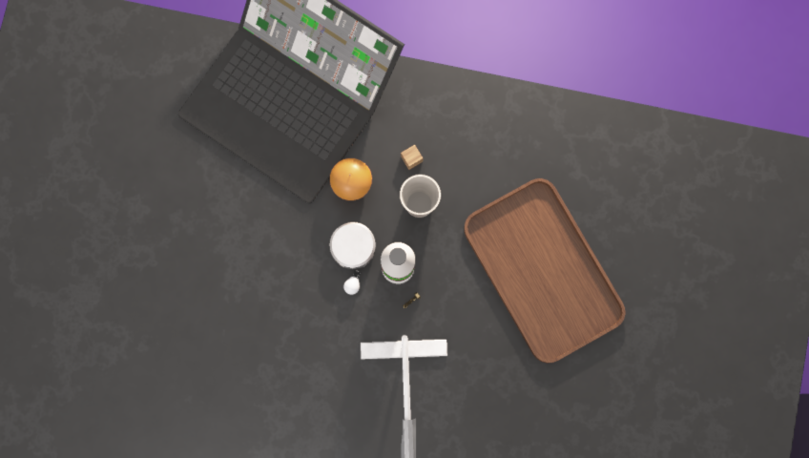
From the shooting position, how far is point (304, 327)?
2.177m

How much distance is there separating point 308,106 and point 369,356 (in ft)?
1.609

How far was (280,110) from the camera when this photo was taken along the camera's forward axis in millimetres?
2226

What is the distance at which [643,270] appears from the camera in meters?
2.196

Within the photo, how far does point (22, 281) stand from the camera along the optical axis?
2188 millimetres

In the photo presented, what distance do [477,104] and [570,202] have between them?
0.259m

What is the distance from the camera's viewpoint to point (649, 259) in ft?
7.214

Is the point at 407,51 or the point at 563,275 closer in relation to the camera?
the point at 563,275

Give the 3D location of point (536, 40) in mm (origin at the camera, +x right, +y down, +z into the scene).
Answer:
(363, -517, 3195)

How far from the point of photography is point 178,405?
2154mm

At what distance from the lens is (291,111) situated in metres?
2.226

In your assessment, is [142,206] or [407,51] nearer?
[142,206]

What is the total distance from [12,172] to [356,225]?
0.667m

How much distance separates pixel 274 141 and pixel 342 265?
275 millimetres

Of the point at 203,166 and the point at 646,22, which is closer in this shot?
the point at 203,166

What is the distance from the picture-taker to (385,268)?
6.782ft

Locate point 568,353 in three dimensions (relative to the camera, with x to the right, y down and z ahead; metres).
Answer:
(0.302, 0.230, 2.151)

